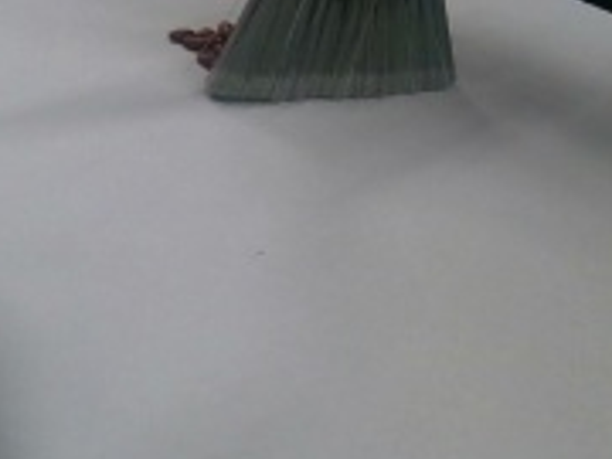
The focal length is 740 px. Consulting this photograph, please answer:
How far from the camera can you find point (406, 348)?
0.247 metres

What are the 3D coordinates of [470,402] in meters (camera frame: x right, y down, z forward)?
(0.050, 0.054, 0.236)

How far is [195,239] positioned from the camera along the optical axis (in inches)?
10.18

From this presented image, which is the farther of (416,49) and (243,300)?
(416,49)

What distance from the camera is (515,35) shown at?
1.653 ft

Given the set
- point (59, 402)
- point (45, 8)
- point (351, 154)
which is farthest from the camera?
point (45, 8)

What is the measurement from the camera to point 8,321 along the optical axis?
20.8 centimetres

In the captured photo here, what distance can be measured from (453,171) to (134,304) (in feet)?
0.571

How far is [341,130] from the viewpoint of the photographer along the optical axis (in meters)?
0.345

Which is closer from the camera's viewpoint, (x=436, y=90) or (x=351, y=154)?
(x=351, y=154)

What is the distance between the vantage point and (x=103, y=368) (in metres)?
0.205

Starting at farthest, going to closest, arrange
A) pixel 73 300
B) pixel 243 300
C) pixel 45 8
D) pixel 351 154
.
pixel 45 8
pixel 351 154
pixel 243 300
pixel 73 300

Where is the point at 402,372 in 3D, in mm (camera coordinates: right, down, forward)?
(29, 45, 238)

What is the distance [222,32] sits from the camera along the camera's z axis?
38.9cm

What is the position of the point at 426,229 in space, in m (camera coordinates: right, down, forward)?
(0.046, 0.000, 0.302)

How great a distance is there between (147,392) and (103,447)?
0.072 feet

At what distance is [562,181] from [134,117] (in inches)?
7.88

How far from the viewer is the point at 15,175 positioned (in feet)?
0.848

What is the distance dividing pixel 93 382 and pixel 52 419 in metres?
0.017

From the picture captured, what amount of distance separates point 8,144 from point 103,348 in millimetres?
106

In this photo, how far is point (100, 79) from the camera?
325mm

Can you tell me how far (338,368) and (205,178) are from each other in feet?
0.324

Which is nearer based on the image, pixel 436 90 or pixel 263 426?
pixel 263 426
